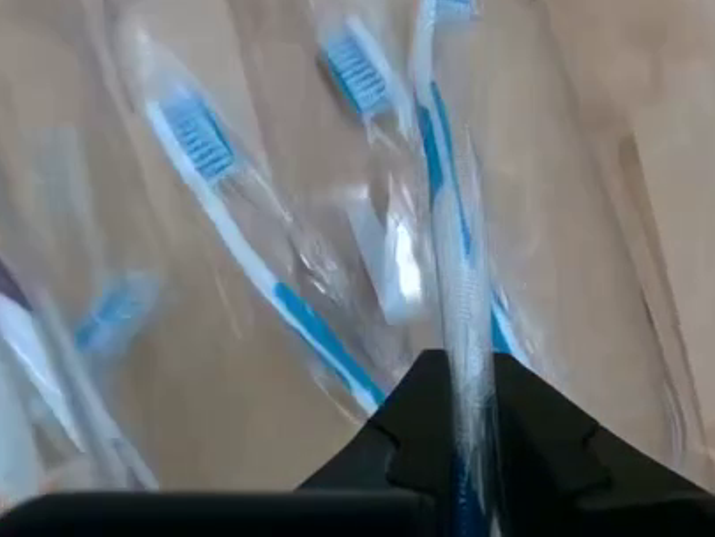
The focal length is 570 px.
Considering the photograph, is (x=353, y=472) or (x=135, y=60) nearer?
(x=353, y=472)

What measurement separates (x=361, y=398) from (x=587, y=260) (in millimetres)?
93

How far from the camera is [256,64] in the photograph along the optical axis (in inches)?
7.47

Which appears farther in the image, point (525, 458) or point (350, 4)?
point (350, 4)

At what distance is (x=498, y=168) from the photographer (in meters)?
0.196

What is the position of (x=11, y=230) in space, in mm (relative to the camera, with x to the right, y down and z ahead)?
(-102, -11, 181)

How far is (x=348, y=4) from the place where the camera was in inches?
7.62

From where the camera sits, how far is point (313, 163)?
0.189 m

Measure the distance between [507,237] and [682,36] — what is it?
0.347 feet

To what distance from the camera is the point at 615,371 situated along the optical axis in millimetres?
197

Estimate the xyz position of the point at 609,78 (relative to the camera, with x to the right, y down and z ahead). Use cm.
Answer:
(9.2, -7.0, 20.3)

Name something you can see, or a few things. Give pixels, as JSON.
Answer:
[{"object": "blue brush", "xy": [458, 294]}]

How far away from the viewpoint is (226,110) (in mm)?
187

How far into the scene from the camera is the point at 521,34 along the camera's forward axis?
20.0cm

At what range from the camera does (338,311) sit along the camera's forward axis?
0.186 m

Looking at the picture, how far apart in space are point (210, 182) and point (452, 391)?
0.409 ft

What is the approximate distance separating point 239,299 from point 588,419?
13.1cm

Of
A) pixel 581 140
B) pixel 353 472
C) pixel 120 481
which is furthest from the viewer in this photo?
pixel 581 140
